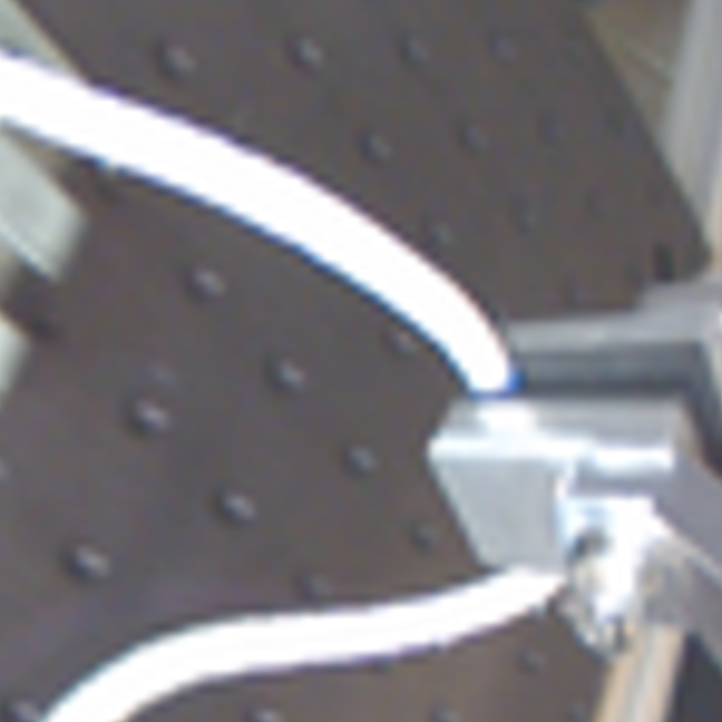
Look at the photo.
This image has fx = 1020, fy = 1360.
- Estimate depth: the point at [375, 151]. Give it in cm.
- 24 centimetres.
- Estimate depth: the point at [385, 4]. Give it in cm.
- 24 centimetres.
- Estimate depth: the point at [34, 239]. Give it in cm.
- 15 centimetres.
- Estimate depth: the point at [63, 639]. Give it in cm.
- 18 centimetres.
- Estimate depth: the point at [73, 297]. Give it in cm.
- 19 centimetres.
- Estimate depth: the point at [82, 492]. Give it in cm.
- 18 centimetres.
